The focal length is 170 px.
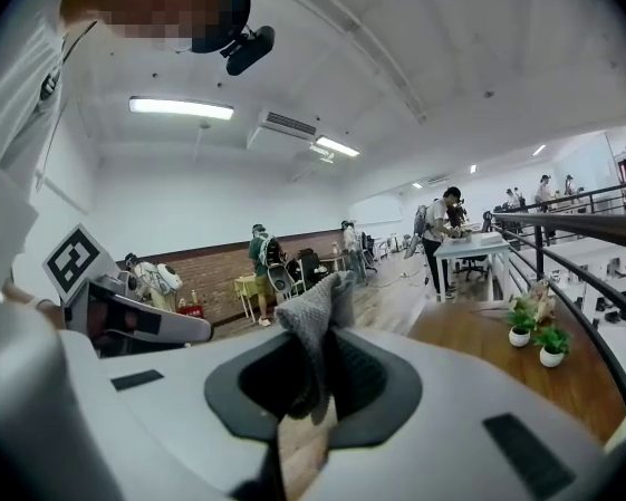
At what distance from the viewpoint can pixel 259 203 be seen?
324.8 cm

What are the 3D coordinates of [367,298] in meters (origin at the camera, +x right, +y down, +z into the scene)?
(0.921, 0.821, 2.749)

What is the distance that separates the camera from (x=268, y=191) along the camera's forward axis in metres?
3.376

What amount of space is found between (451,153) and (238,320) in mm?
5287

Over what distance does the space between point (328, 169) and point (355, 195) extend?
1068 mm

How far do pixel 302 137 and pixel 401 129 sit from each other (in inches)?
100.28

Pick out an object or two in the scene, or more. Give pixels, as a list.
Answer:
- limp cloth (313, 307)

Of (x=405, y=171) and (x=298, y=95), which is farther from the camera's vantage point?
(x=405, y=171)

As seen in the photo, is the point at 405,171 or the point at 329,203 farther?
the point at 329,203

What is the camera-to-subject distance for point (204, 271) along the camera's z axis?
259.2 centimetres

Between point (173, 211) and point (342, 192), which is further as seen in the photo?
point (342, 192)

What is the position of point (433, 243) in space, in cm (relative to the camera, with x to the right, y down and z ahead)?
(166.7, -7.3, 204.0)

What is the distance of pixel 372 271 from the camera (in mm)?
4529

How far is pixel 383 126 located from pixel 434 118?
115.9 cm

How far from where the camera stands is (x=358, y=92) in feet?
6.540

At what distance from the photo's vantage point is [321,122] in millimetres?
2628

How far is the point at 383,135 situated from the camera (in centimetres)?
324.0

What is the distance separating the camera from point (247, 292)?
2546 mm
